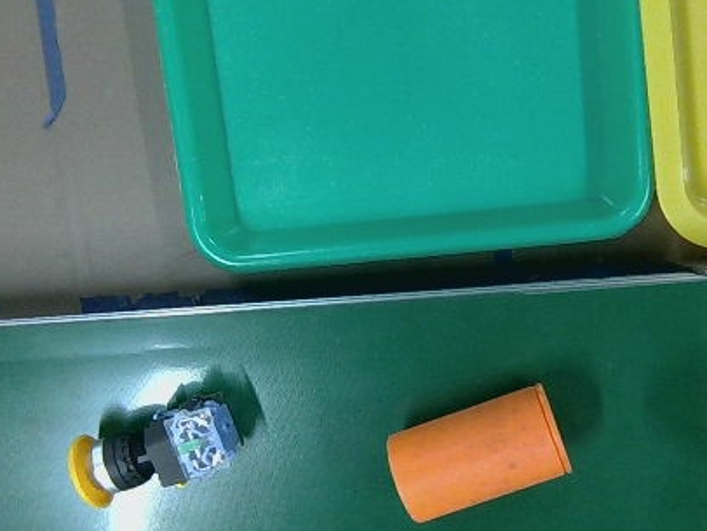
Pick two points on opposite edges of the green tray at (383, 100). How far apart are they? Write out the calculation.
Real span ~ 24.8 cm
Edges: (170, 109), (642, 70)
Span in the image = sqrt((642 - 170)**2 + (109 - 70)**2) = 474 px
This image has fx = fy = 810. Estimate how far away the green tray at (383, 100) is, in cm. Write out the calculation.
Distance from the camera = focal length * real span / span in the image = 810 * 24.8 / 474 = 42.4 cm
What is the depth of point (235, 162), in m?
0.453
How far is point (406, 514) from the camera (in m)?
0.426
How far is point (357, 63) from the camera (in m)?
0.440
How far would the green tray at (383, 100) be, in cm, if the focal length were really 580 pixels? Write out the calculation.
Distance from the camera = focal length * real span / span in the image = 580 * 24.8 / 474 = 30.3 cm
